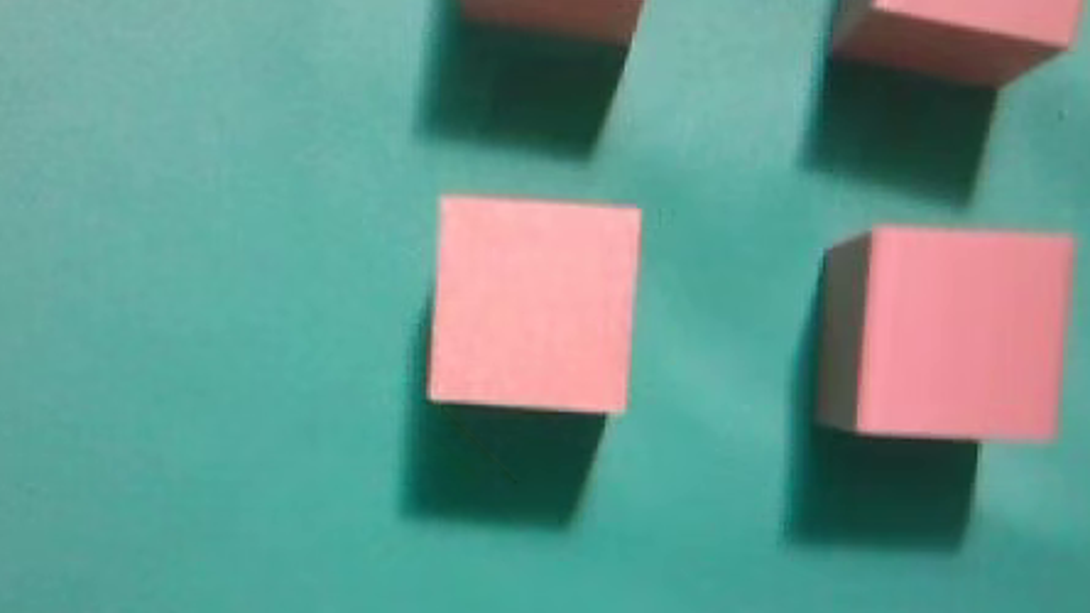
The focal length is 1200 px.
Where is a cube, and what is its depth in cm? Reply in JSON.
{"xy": [946, 324], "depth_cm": 18.1}
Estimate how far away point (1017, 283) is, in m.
0.18
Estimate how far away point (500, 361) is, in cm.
18.4
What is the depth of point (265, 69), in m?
0.21
